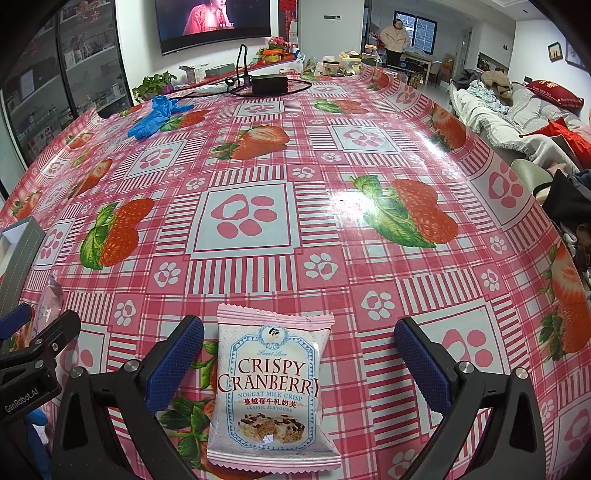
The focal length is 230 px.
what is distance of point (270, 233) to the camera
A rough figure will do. 14 centimeters
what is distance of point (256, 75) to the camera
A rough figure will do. 205 centimeters
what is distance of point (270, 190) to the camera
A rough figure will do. 17 centimeters
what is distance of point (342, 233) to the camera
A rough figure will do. 14 centimeters
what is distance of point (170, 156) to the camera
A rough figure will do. 21 centimeters
